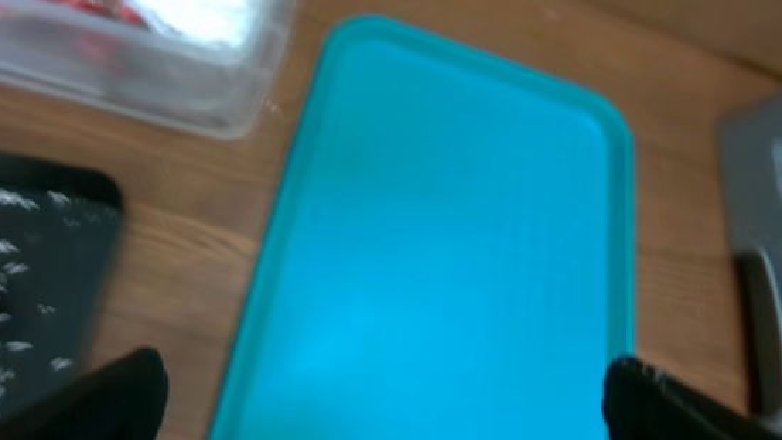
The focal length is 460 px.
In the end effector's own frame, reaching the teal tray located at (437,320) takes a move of 37 mm to the right, 156 mm down and 206 mm forward.
